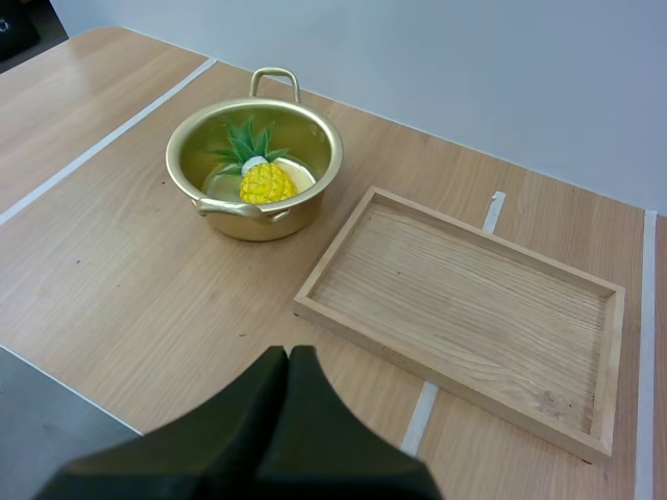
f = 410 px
Question: Is the wooden tray at pixel (469,302) further away from the camera than the spot at (510,153)? (Y/N)
Answer: N.

Question: What's the z-distance of the yellow pineapple at pixel (266,180) from the camera (centimeters)?
Answer: 37.4

Question: Can you tell how far the spot at (324,258) is from the camera (centimeters)?
Answer: 36.9

Question: How far is it from the yellow pineapple at pixel (266,180) over to the wooden tray at pixel (469,302) (centimeters)?
Answer: 21.7

Question: Length of the straight line joining the spot at (205,440) and the spot at (510,153) (centimeters)?
Answer: 51.2

Question: What distance is there between the spot at (394,276) and the spot at (359,243) (centimeters)?
Answer: 4.9

Question: Say which is nearer to the lens: the spot at (205,440) or the spot at (359,243).
Answer: spot at (205,440)

